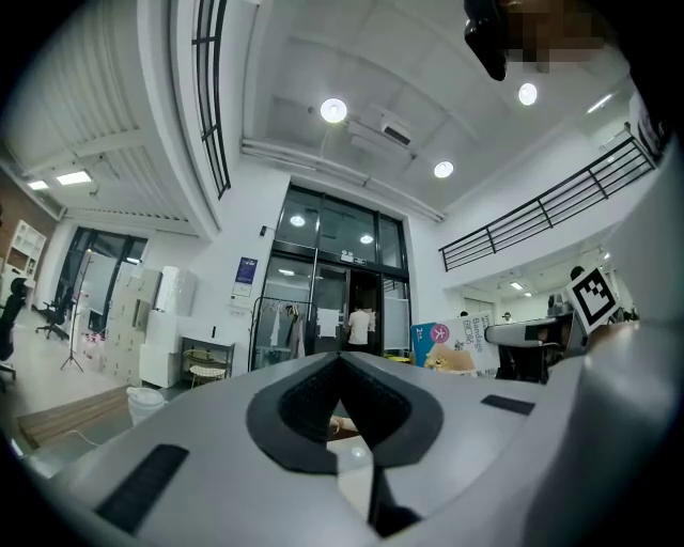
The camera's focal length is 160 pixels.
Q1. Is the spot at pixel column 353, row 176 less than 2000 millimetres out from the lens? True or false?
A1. false

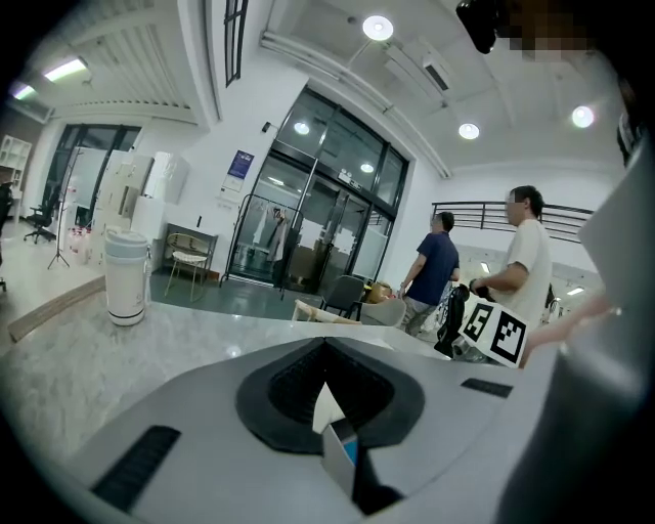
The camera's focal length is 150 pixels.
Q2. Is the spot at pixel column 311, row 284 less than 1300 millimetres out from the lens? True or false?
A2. false

